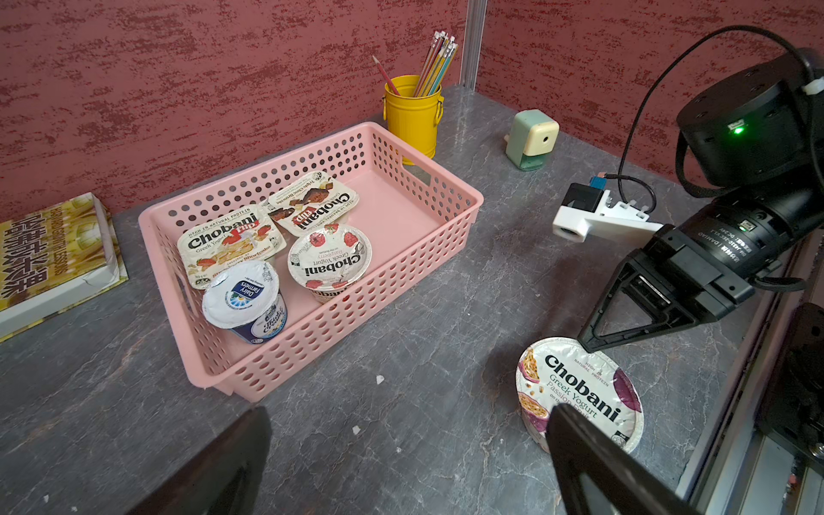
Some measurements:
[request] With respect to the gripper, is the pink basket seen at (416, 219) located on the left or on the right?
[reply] right
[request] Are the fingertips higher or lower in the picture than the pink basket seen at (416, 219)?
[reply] lower
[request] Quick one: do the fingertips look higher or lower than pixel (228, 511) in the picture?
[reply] higher
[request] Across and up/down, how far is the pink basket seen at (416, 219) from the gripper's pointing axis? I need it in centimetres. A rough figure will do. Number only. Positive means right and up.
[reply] [1, -7]
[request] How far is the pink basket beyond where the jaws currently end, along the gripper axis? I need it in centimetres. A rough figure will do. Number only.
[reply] 37
